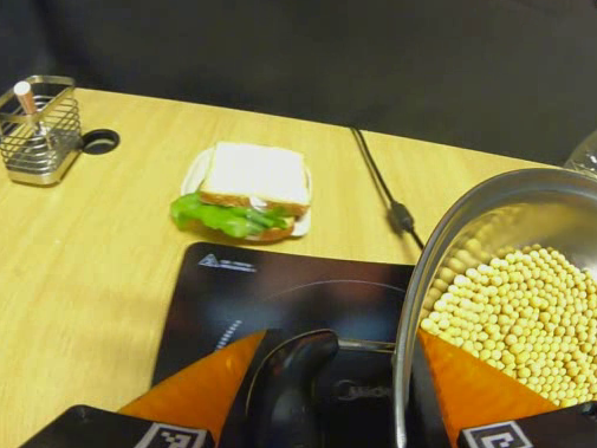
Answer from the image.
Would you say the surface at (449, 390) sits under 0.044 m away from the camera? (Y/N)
N
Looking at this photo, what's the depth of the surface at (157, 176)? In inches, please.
17.0 in
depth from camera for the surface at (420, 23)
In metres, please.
0.476 m
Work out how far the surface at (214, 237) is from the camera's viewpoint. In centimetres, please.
38.0 cm
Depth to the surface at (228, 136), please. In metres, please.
0.527 m
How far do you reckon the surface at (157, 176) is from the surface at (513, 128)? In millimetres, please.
636 mm
